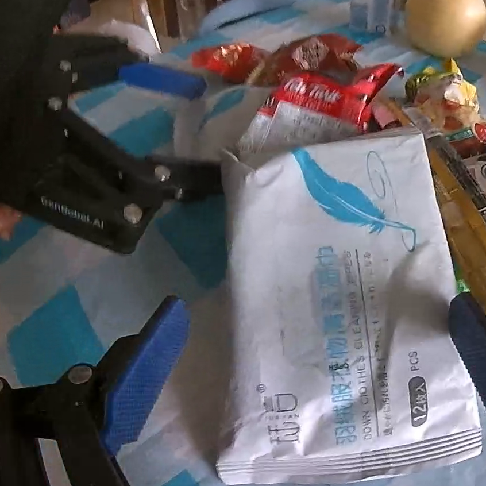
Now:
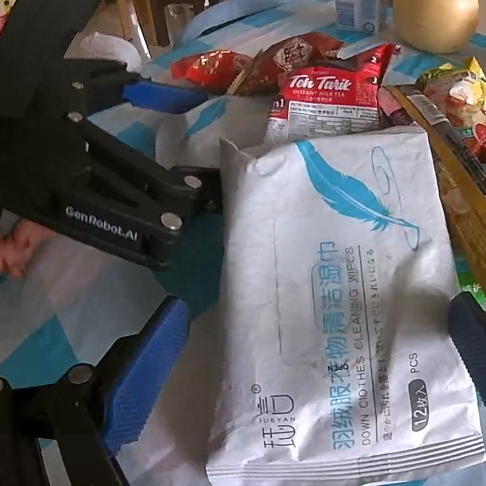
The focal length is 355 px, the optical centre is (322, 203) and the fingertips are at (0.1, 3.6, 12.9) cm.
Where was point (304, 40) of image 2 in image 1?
[322, 40]
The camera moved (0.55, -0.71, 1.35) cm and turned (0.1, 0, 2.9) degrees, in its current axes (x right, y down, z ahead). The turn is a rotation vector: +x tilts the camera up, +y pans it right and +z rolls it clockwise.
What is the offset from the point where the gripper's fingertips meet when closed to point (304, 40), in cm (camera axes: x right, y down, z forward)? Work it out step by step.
Match in image 1: (322, 40)
Lens distortion: significant, but it mostly cancels in the depth
Corrected for the turn = (322, 40) rotated by (-0.1, 0, -2.9) degrees = (314, 41)
Parallax in x = 314 - 304 = 10 px
Pixels from centre = 314 - 322 = -8 px
Depth = (focal length * move right - pixels from centre * move ahead) / parallax = (355 * 0.55 - (-8) * 1.35) / 10 = (195.25 - (-10.8)) / 10 = 206.05 / 10 = 20.6 cm
Right of the camera ~ -1.1 cm
Down from the camera ~ -10.2 cm
Offset = (right, down, depth) - fingertips = (-1.1, -10.2, 20.6) - (0.1, 3.6, 12.9) = (-1.2, -13.8, 7.7) cm
Between the fingers? no
